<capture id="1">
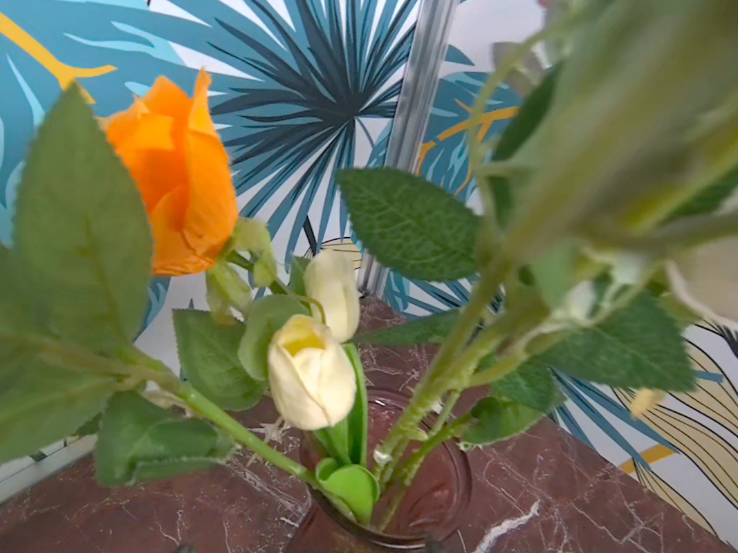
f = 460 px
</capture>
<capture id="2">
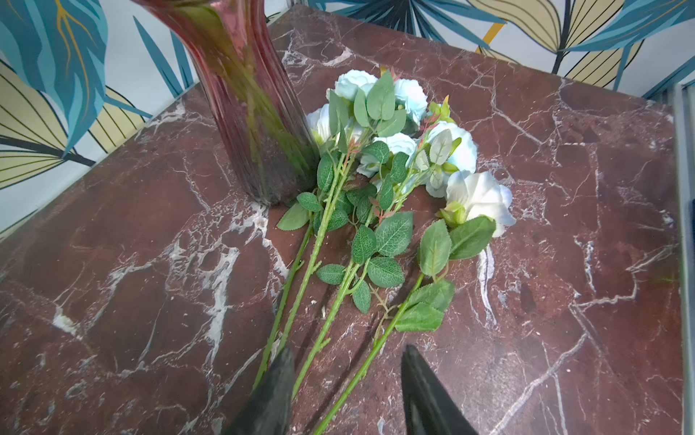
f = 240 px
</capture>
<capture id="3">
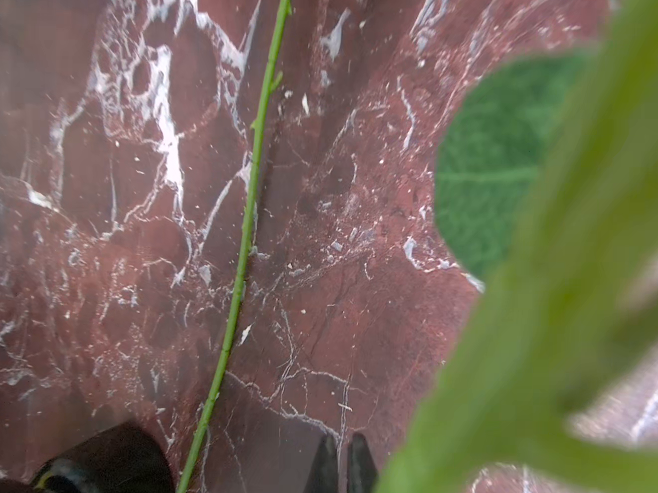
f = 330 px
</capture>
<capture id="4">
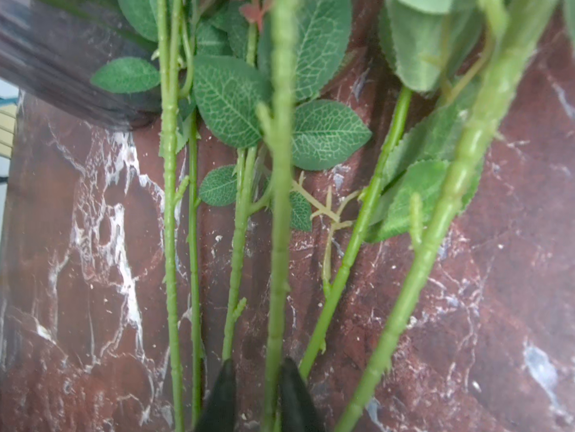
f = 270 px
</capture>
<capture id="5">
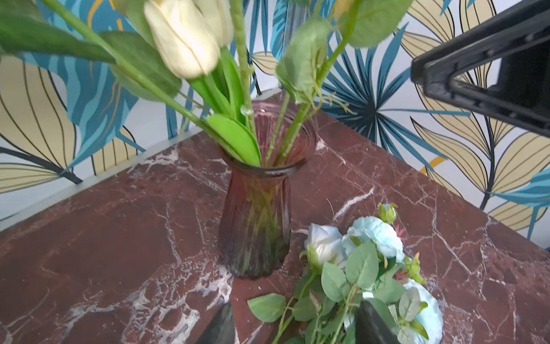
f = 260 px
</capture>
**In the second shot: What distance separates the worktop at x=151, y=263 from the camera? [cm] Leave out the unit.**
29

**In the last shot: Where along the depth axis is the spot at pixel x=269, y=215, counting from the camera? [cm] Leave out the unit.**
29

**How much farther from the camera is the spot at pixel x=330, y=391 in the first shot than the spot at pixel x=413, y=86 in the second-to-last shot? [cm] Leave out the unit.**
8

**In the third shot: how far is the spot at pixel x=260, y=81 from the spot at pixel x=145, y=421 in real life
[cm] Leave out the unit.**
25

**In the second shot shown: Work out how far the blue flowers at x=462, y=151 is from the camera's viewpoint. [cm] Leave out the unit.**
28

